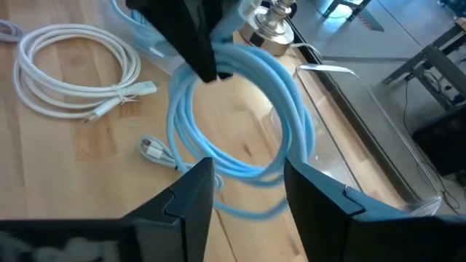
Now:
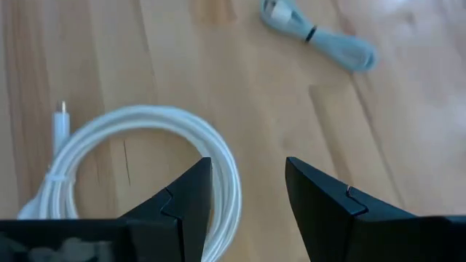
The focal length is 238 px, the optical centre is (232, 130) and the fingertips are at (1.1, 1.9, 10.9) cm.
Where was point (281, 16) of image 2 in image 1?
[155, 153]
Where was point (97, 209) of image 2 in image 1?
out of view
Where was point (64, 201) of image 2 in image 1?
out of view
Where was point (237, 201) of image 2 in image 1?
out of view
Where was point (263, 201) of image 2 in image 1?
out of view
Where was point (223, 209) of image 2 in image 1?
out of view
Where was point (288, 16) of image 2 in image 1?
[160, 152]
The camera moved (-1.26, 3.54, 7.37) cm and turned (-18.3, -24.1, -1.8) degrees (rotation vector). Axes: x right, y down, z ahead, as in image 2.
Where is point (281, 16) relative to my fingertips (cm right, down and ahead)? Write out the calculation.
In image 1: (155, 153)
Lens distortion: small
Without the rotation = (155, 153) rotated by (18.3, 24.1, 1.8) degrees = (259, 75)
Disparity in y = 75 - 16 = 59 px
Pixels from centre = 75 - 130 = -55 px
Depth = (focal length * move down - pixels from centre * move ahead) / disparity = (238 * 3.54 - (-55) * 7.37) / 59 = (842.52 - (-405.35)) / 59 = 1247.87 / 59 = 21.2 cm
Right of the camera = (x - centre x) * depth / focal length = (281 - 232) * 21.2 / 238 = 4.4 cm
Down from the camera = (y - centre y) * depth / focal length = (16 - 130) * 21.2 / 238 = -10.2 cm
From the fingertips = (right, down, depth) - fingertips = (4.4, -10.2, 21.2) - (1.1, 1.9, 10.9) = (3.3, -12.1, 10.3) cm
Between the fingers? no
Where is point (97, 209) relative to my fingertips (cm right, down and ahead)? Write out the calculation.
In image 1: out of view, so can't triangulate
Depth ≈ 18.2 cm
Right of the camera = (x - centre x) * depth / focal length = (97 - 232) * 18.2 / 238 = -10.3 cm
Down from the camera = (y - centre y) * depth / focal length = (209 - 130) * 18.2 / 238 = 6.0 cm
From the fingertips = (right, down, depth) - fingertips = (-10.3, 6.0, 18.2) - (1.1, 1.9, 10.9) = (-11.4, 4.1, 7.3) cm
Between the fingers? no
